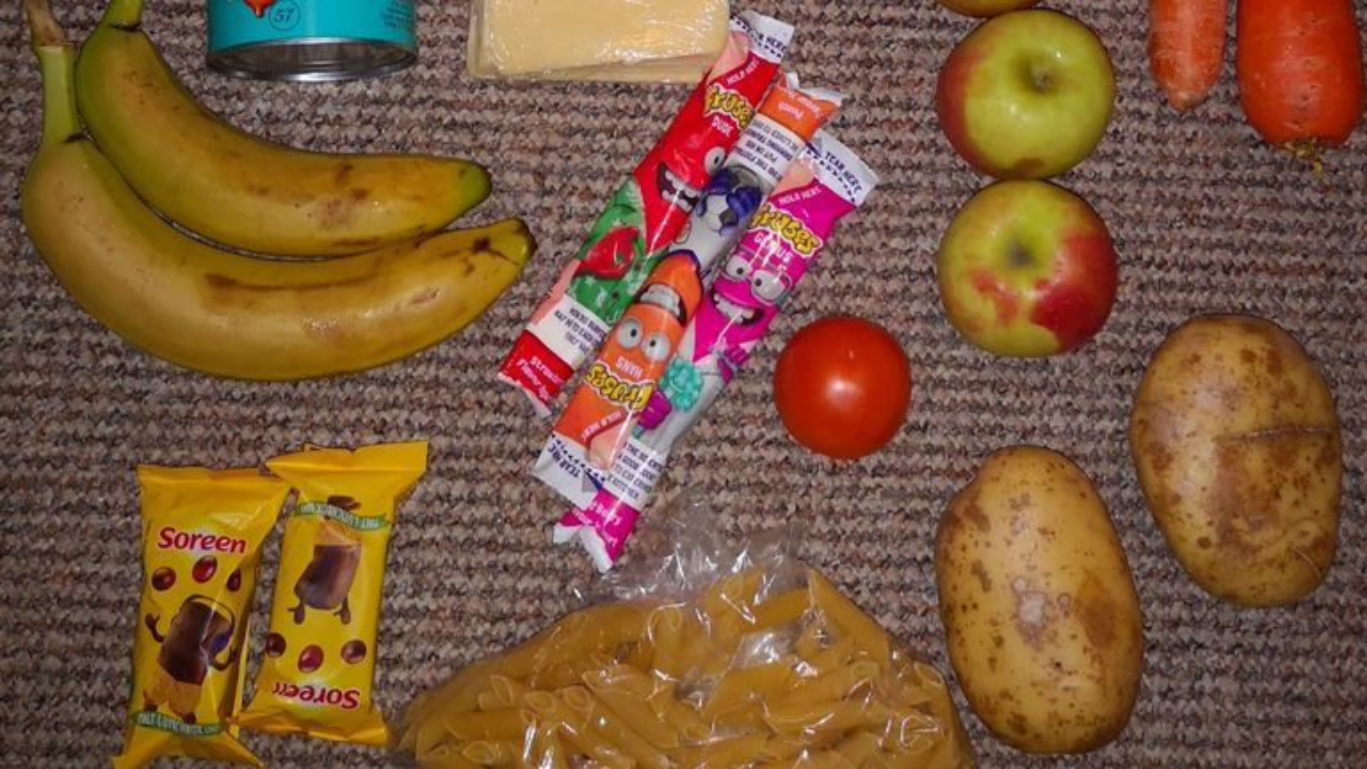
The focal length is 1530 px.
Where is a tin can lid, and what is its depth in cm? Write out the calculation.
Pixel: (312, 59)
Edges: (209, 61), (417, 57)
Size in pixels = sqrt((417 - 209)**2 + (61 - 57)**2) = 208 px
Physical size ~ 7.7 cm
Depth = focal length * physical size / size in pixels = 1530 * 7.7 / 208 = 56.6 cm
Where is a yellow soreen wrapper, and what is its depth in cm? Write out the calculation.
Pixel: (331, 591)
Edges: (307, 734), (360, 449)
Size in pixels = sqrt((360 - 307)**2 + (734 - 449)**2) = 290 px
Physical size ~ 10.3 cm
Depth = focal length * physical size / size in pixels = 1530 * 10.3 / 290 = 54.3 cm
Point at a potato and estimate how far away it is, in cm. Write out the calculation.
Pixel: (1038, 604)
Edges: (1006, 451), (1070, 750)
Size in pixels = sqrt((1070 - 1006)**2 + (750 - 451)**2) = 306 px
Physical size ~ 10.5 cm
Depth = focal length * physical size / size in pixels = 1530 * 10.5 / 306 = 52.5 cm
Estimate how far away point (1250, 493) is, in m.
0.530
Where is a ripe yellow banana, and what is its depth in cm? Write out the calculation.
Pixel: (232, 285)
Edges: (22, 203), (460, 328)
Size in pixels = sqrt((460 - 22)**2 + (328 - 203)**2) = 455 px
Physical size ~ 15.6 cm
Depth = focal length * physical size / size in pixels = 1530 * 15.6 / 455 = 52.5 cm
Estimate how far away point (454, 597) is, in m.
0.566
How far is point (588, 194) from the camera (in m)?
0.573
